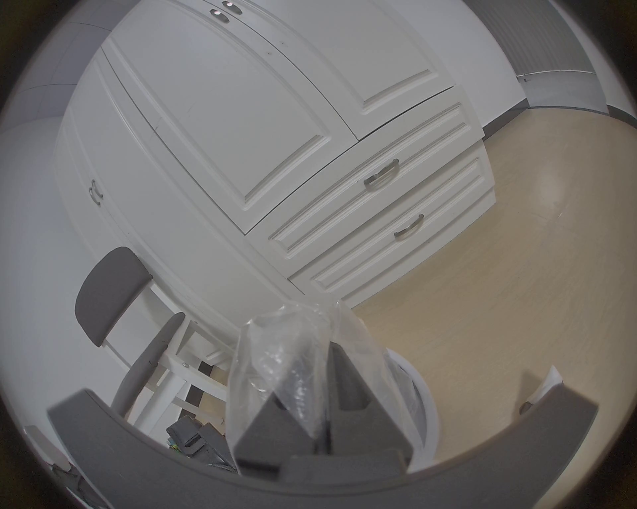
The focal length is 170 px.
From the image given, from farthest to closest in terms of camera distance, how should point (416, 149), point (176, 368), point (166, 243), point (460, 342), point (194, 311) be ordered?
1. point (194, 311)
2. point (166, 243)
3. point (416, 149)
4. point (460, 342)
5. point (176, 368)

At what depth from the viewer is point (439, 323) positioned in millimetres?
369

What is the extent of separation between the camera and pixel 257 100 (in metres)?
0.319

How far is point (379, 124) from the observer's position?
357mm

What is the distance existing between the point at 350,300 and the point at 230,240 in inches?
17.78

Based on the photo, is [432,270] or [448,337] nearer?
[448,337]

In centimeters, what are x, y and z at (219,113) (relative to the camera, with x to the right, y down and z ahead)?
(-25.4, -36.2, 32.1)

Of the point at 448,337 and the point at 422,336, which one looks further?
the point at 422,336

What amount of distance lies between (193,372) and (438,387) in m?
0.502

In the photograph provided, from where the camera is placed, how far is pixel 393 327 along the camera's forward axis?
455mm

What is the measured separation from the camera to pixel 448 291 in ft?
1.353

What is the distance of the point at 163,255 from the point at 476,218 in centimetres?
113.4

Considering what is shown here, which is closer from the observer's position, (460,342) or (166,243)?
(460,342)

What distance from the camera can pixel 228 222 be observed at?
1.477ft

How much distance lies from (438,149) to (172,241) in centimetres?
85.6

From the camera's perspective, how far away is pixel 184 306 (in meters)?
0.585

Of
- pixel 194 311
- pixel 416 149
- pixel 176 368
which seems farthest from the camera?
pixel 194 311

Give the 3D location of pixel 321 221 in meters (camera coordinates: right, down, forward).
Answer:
(0.009, -0.090, 0.450)

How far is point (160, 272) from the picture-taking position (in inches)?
20.04

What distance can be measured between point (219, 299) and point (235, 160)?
47.5 cm

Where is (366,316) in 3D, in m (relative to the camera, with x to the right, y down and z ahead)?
(0.164, 0.208, 0.557)

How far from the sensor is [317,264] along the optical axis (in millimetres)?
521

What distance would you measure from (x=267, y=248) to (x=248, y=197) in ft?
0.493
